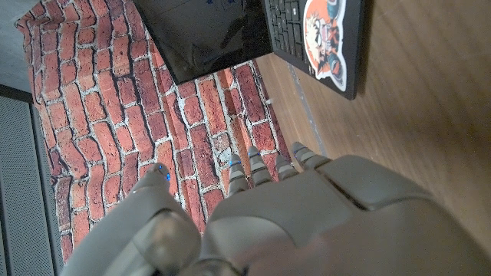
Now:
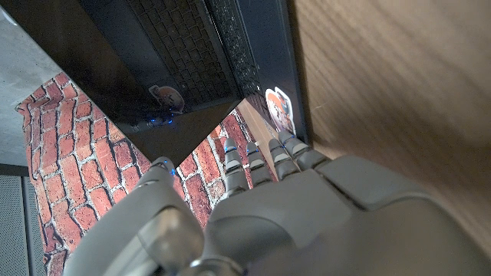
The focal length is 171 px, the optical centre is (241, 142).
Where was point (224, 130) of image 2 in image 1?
[236, 81]
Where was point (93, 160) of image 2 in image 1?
[97, 92]
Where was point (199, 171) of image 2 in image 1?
[205, 121]
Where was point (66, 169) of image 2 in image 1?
[69, 97]
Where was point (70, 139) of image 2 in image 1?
[72, 66]
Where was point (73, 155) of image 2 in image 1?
[75, 83]
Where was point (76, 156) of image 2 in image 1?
[78, 85]
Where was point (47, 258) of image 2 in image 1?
[54, 180]
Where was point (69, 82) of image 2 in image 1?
[70, 1]
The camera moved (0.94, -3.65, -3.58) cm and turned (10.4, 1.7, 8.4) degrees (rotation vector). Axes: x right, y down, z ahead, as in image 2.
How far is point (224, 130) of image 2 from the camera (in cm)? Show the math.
Match in image 1: (236, 81)
Lens distortion: small, but non-square pixels can throw off triangulation
Depth ≈ 64.3 cm
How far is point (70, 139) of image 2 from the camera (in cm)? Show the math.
Match in image 1: (72, 66)
Lens distortion: small, but non-square pixels can throw off triangulation
Depth ≈ 68.8 cm
